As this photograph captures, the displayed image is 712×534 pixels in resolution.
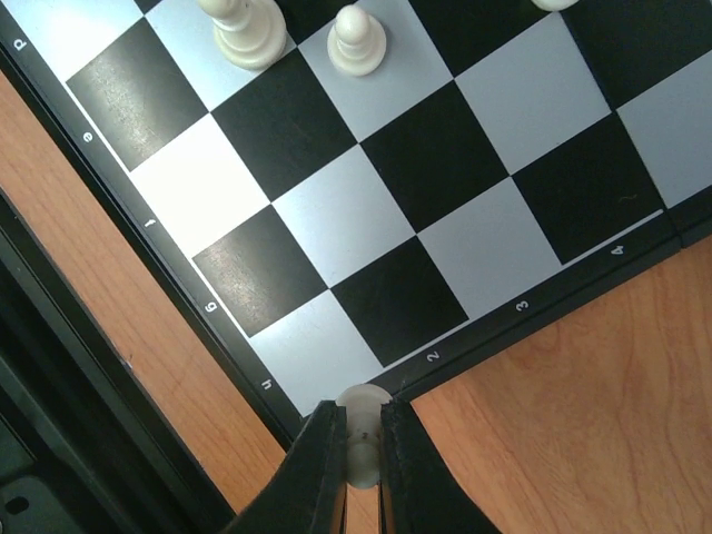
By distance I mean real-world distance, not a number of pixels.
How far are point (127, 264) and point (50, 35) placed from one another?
0.074 m

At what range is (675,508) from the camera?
0.532ft

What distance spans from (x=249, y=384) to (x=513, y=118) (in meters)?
0.115

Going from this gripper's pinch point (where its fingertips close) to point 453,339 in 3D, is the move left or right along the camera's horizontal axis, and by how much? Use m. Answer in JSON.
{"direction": "right", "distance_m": 0.029}

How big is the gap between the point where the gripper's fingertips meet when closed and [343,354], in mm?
46

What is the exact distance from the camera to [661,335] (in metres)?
0.148

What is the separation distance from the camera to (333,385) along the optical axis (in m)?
0.144

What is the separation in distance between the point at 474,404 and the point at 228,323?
0.302ft

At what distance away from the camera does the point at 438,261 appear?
0.433 feet

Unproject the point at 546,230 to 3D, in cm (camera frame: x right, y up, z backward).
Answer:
(5.6, 1.0, -12.8)

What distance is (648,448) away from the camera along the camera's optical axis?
6.22 inches

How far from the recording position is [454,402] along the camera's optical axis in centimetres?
15.9

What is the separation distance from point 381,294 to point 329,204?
0.032 m

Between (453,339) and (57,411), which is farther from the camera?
(57,411)

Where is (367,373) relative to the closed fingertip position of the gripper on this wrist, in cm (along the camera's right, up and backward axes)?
(0.3, -0.1, -4.7)

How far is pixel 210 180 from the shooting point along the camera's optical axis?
131 millimetres

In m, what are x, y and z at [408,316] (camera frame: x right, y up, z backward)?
(0.016, -0.016, -0.137)

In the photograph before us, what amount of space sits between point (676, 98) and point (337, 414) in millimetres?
123

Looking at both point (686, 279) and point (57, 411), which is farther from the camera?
point (57, 411)

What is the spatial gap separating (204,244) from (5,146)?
0.084m

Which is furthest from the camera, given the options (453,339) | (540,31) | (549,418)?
(549,418)

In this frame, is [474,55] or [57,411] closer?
[474,55]

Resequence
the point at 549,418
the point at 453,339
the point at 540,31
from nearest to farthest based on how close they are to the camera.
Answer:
1. the point at 540,31
2. the point at 453,339
3. the point at 549,418

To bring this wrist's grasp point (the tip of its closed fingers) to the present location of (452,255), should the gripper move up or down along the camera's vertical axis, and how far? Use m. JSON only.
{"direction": "up", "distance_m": 0.037}

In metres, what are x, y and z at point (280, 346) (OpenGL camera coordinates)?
(-0.025, -0.026, -0.142)

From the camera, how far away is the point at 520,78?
0.119 m

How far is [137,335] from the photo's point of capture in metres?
0.162
